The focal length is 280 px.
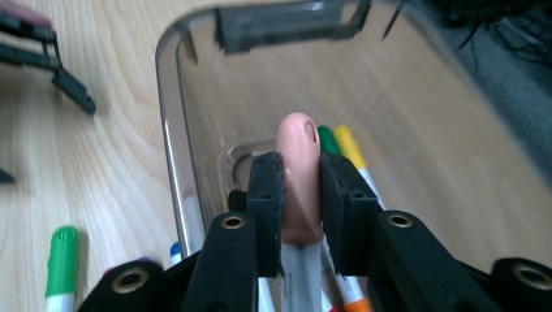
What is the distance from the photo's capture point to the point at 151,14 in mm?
323

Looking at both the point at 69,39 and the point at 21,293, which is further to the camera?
the point at 69,39

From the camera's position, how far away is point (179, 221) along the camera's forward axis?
0.10m

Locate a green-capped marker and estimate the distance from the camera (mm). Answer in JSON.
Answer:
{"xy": [63, 259], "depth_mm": 194}

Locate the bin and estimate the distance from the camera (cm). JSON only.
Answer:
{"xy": [171, 130], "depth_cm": 12.0}

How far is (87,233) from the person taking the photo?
21.7cm

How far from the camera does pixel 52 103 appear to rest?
0.26 m

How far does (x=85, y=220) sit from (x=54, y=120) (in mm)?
103

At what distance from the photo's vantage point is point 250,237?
6.4cm

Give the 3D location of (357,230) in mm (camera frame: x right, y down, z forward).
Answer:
(21, 19, 74)

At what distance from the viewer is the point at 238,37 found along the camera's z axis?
0.17m

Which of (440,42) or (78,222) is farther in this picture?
(78,222)

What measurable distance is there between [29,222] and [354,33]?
279mm

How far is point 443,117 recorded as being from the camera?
30.6 centimetres

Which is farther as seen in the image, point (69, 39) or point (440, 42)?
point (69, 39)

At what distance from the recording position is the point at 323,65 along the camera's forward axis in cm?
21.1

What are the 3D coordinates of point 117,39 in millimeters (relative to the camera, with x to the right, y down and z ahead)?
(-170, -126, 302)

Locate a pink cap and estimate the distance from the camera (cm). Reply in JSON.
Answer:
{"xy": [297, 137], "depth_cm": 10.5}

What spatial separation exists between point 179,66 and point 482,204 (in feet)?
0.94

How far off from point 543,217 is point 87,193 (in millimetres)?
409
